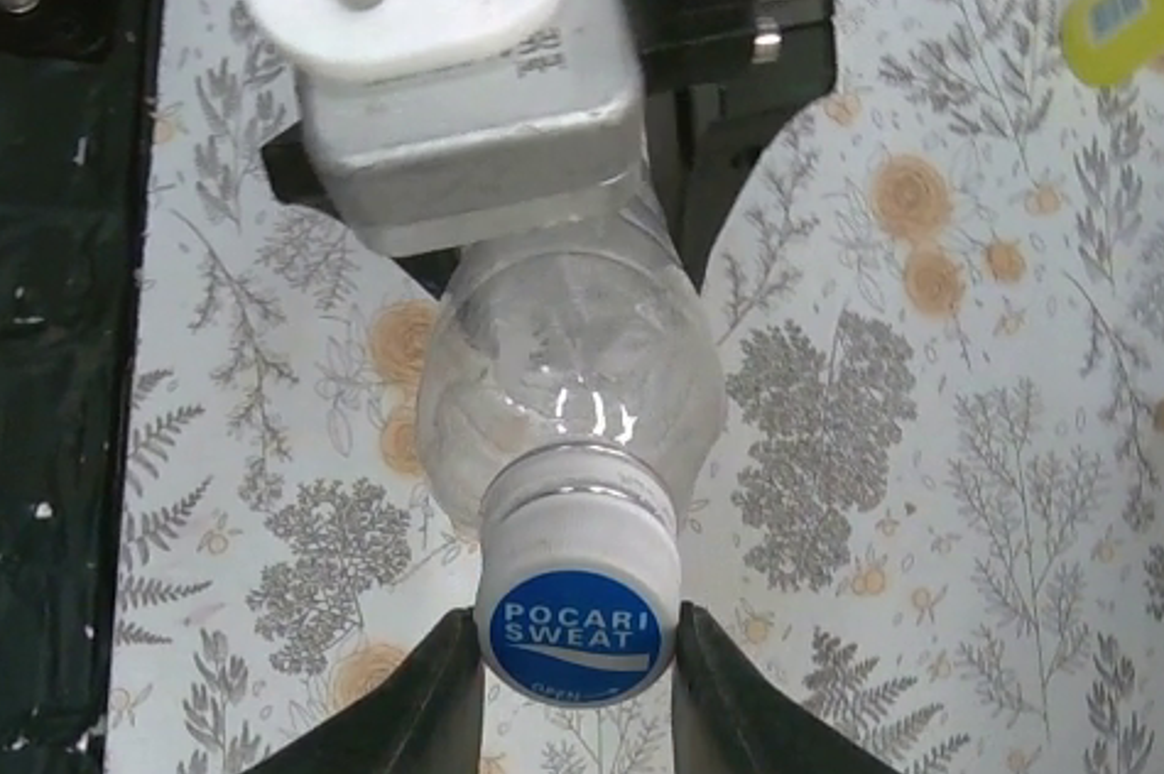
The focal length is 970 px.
**Question:** What's the cap's width?
**Answer:** 2.8 cm

**Question:** Check the length of the cap.
**Answer:** 3.9 cm

